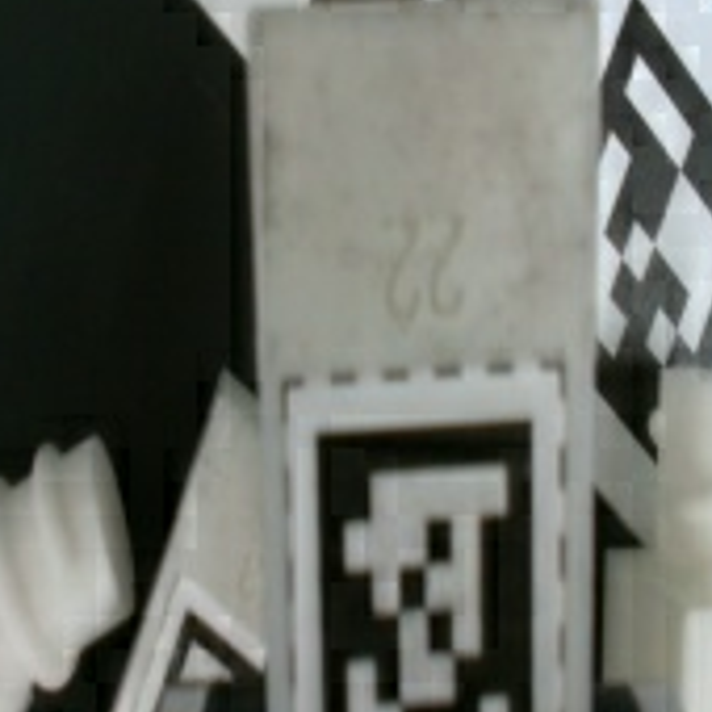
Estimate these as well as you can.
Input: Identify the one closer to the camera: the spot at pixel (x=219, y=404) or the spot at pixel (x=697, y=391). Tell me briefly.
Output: The spot at pixel (x=219, y=404) is closer.
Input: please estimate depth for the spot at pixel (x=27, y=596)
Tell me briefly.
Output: About 111 millimetres from the camera.
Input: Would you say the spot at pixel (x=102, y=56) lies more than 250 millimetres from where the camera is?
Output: no
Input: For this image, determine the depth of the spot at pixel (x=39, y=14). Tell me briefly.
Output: 132 millimetres.
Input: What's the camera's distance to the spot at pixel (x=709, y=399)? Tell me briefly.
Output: That's 136 millimetres.
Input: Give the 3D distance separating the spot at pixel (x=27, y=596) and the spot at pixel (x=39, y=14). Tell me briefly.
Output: Looks like 64 millimetres.
